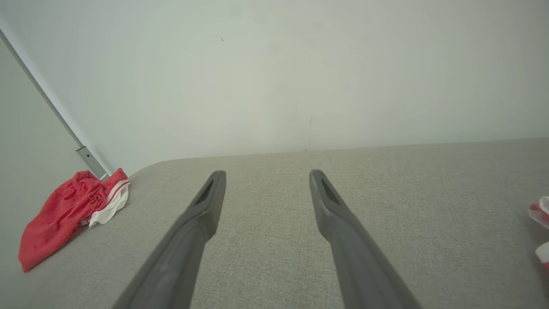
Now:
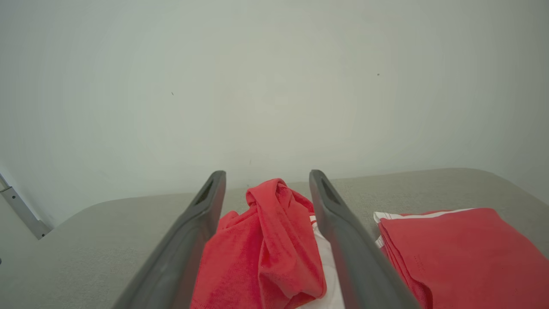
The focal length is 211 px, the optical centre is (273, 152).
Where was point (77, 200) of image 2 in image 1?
[142, 159]
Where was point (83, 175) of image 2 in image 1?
[144, 135]
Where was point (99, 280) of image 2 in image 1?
[150, 247]
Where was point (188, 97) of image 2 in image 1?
[240, 44]
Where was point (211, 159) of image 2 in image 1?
[266, 119]
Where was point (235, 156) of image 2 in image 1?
[293, 114]
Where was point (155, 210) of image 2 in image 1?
[209, 172]
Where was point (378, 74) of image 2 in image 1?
out of view
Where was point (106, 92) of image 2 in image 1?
[155, 45]
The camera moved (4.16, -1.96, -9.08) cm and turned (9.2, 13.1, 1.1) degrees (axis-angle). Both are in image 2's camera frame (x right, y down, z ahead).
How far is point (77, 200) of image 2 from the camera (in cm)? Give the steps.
Match in image 1: (142, 159)
Lens distortion: too large to triangulate
Depth ~ 83.0 cm
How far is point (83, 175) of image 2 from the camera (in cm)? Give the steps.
Match in image 1: (144, 135)
Lens distortion: too large to triangulate
Depth ~ 77.3 cm
